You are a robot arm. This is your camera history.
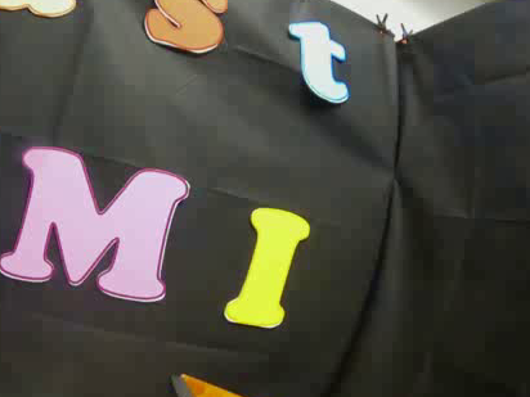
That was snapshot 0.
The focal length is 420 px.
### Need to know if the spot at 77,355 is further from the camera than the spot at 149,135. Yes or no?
No.

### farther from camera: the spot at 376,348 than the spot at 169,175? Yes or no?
Yes.

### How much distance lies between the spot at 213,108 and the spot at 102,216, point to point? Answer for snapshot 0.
Going straight from the spot at 213,108 to the spot at 102,216 covers 37.6 centimeters.

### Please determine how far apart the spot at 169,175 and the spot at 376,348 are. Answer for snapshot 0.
As the crow flies, the spot at 169,175 to the spot at 376,348 is 74.7 centimeters.

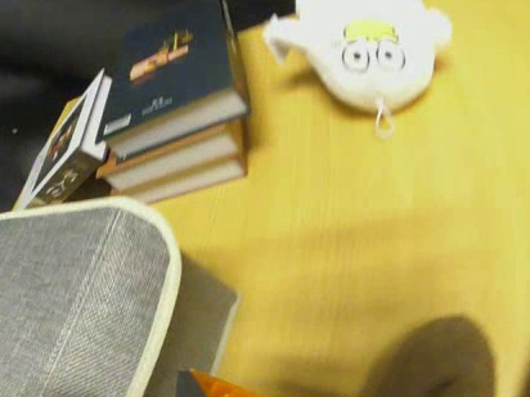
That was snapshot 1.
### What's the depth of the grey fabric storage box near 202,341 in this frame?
Relative to the camera, the grey fabric storage box near 202,341 sits at a depth of 30.0 centimeters.

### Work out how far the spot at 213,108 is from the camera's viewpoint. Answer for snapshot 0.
The spot at 213,108 has a depth from the camera of 94.0 centimeters.

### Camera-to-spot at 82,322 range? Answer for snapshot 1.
Measured from the camera, the spot at 82,322 is 19.8 centimeters away.

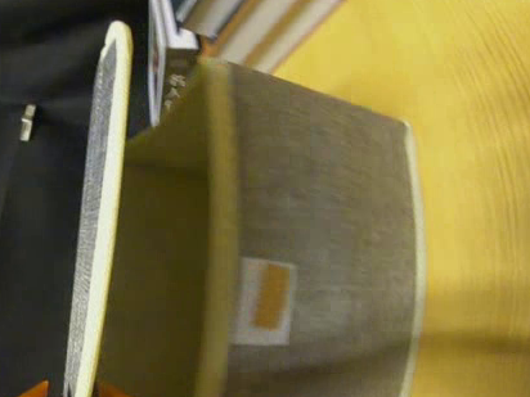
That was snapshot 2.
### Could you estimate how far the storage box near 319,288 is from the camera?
The distance between the lens and the storage box near 319,288 is 19.3 centimeters.

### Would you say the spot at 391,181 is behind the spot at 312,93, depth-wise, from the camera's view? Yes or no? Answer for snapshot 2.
Yes.

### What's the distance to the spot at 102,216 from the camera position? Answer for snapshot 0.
The spot at 102,216 has a depth from the camera of 79.0 centimeters.

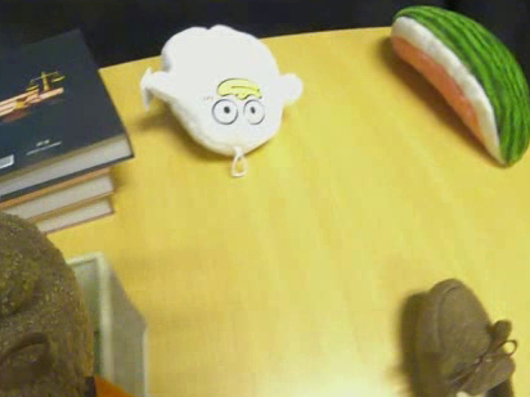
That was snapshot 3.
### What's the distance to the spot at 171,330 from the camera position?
Looking through the camera, the spot at 171,330 is about 37.8 centimeters away.

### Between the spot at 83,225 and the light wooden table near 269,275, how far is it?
In the real scene, the light wooden table near 269,275 and the spot at 83,225 are separated by 21.7 centimeters, point to point.

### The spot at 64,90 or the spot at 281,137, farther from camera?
Looking at the spot at 64,90 and the spot at 281,137, the one further back is the spot at 281,137.

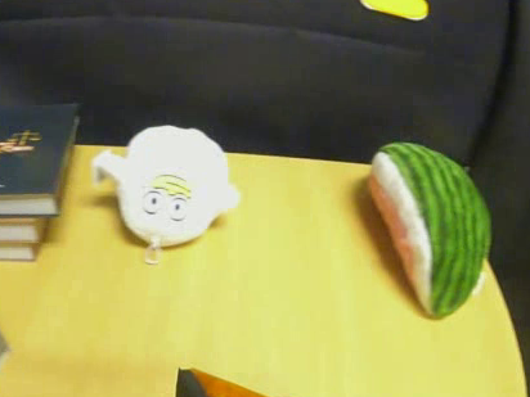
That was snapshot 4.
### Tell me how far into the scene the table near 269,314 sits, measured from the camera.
The camera sees the table near 269,314 at a depth of 47.6 centimeters.

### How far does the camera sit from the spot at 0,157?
Seen from the camera, the spot at 0,157 lies at a depth of 46.5 centimeters.

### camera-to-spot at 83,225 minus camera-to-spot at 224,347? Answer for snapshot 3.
Along the optical axis, the spot at 83,225 is offset behind the spot at 224,347 by 7.3 centimeters.

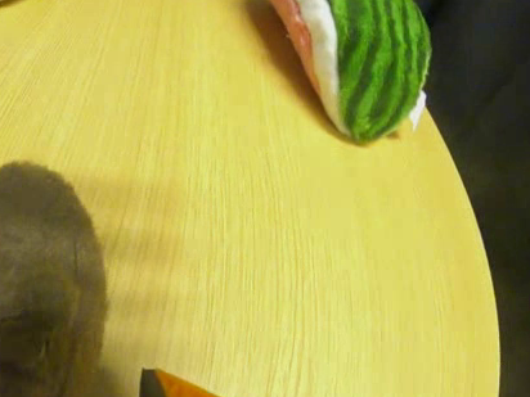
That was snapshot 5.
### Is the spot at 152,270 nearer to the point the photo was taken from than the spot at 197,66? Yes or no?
Yes.

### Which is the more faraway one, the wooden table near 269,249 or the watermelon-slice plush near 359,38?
Of the wooden table near 269,249 and the watermelon-slice plush near 359,38, the one with the larger depth is the watermelon-slice plush.

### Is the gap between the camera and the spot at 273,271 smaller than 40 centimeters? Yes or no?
Yes.

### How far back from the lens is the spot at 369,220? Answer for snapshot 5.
The distance from the camera to the spot at 369,220 is 32.0 centimeters.

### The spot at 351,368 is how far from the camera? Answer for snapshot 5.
By my estimate, the spot at 351,368 is 23.7 centimeters from the camera.

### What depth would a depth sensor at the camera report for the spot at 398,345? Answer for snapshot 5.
The estimated depth of the spot at 398,345 from the camera is 26.2 centimeters.

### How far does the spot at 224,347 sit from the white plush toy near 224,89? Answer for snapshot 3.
The segment joining the white plush toy near 224,89 and the spot at 224,347 has a length of 30.3 centimeters.

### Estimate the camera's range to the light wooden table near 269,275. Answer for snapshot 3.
From the lens, the light wooden table near 269,275 is about 42.0 centimeters away.

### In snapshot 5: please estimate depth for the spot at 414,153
The spot at 414,153 lies at roughly 40.7 centimeters from the camera.

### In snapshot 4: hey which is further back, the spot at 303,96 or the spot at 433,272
For the spot at 303,96 versus the spot at 433,272, the deeper object is the spot at 303,96.

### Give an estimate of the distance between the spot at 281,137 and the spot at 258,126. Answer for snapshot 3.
The distance of the spot at 281,137 from the spot at 258,126 is about 7.2 centimeters.

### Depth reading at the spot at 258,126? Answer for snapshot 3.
The depth of the spot at 258,126 is 47.2 centimeters.

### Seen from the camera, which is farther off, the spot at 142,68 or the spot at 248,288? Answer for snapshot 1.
Of the spot at 142,68 and the spot at 248,288, the camera is farther from the spot at 142,68.

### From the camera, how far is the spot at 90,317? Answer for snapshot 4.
In camera coordinates, the spot at 90,317 has a depth of 42.0 centimeters.

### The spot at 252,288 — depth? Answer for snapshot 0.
The depth of the spot at 252,288 is 94.4 centimeters.

